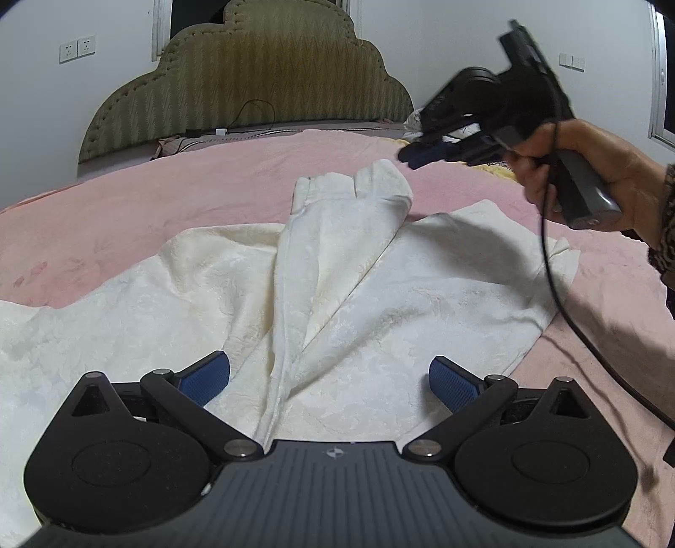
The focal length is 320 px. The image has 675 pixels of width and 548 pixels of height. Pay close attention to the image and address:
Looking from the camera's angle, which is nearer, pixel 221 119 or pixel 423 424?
pixel 423 424

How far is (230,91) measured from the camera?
1.275m

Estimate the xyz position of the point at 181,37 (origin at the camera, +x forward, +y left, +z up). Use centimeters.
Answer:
(98.5, 69.6, 113.1)

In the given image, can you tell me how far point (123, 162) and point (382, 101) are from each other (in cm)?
163.0

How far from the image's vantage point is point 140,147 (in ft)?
3.775

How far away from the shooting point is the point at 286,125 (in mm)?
1549

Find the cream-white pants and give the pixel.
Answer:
(346, 295)

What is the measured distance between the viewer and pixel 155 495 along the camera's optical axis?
40 millimetres

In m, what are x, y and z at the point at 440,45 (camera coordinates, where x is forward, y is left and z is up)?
(1.711, -0.784, 1.743)

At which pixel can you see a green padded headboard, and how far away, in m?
(253, 72), 1.289 m

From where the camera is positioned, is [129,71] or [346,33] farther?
[346,33]

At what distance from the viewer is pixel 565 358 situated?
159mm

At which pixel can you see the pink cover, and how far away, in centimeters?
(148,219), 31.4 centimeters

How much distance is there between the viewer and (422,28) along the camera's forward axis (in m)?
1.737

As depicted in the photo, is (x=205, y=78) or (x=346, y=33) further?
(x=346, y=33)

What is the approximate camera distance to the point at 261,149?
599 millimetres

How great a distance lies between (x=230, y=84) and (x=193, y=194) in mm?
1258

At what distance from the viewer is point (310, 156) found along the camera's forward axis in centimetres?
55.8

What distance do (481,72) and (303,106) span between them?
1622 mm

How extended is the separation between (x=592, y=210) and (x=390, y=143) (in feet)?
2.210
